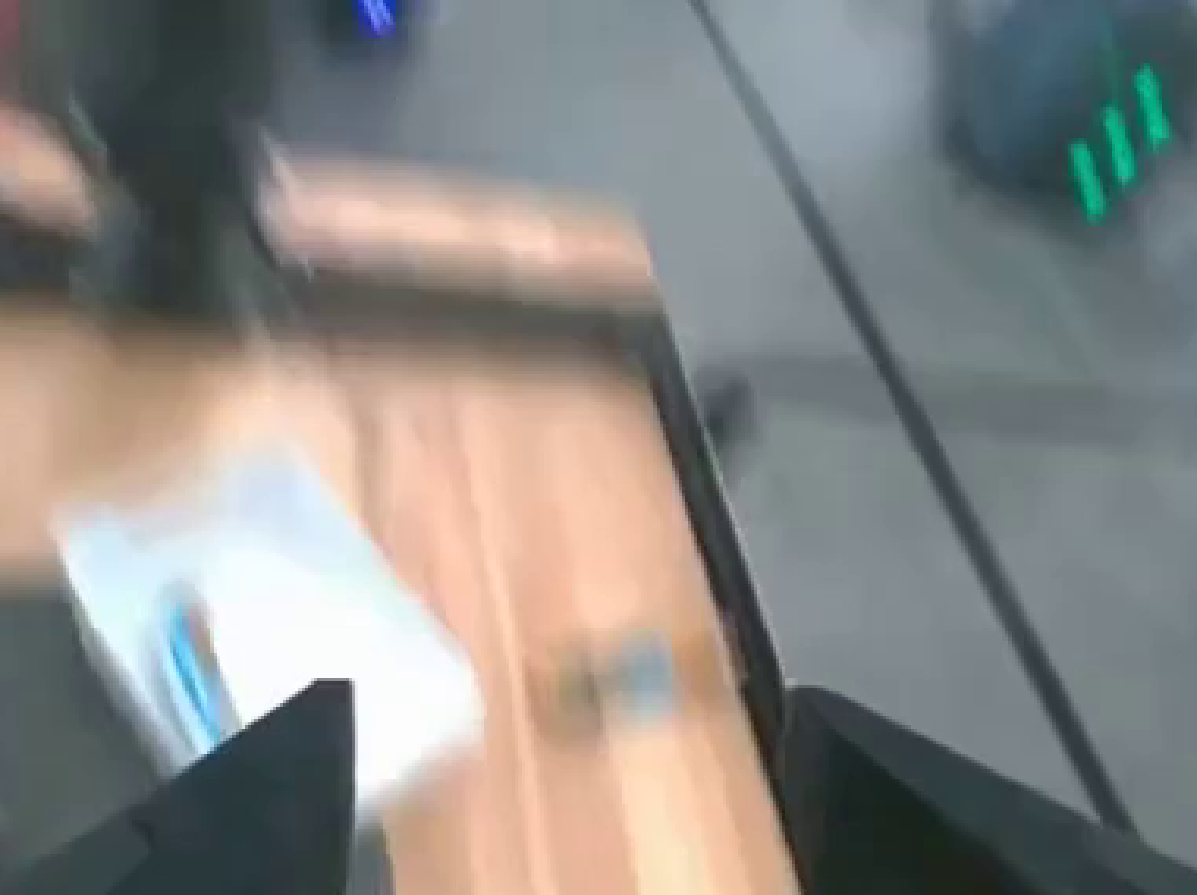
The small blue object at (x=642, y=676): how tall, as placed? It stands 1.5 cm high.
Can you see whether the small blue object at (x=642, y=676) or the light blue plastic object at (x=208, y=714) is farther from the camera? I'd go with the small blue object.
